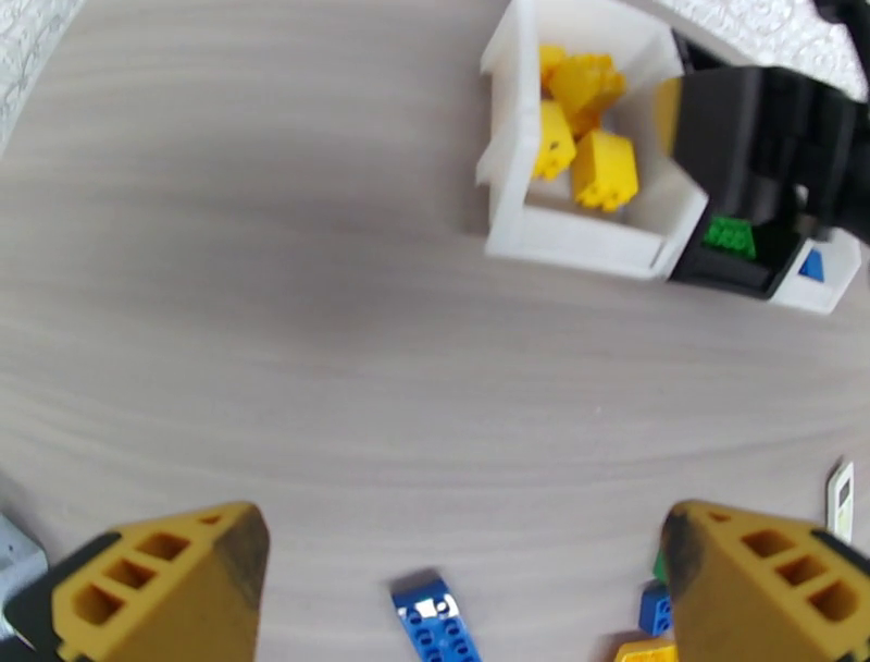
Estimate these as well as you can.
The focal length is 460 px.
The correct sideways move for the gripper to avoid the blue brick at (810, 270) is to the left.
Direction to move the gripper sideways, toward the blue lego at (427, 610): left.
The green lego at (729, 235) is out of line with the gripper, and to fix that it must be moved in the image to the left.
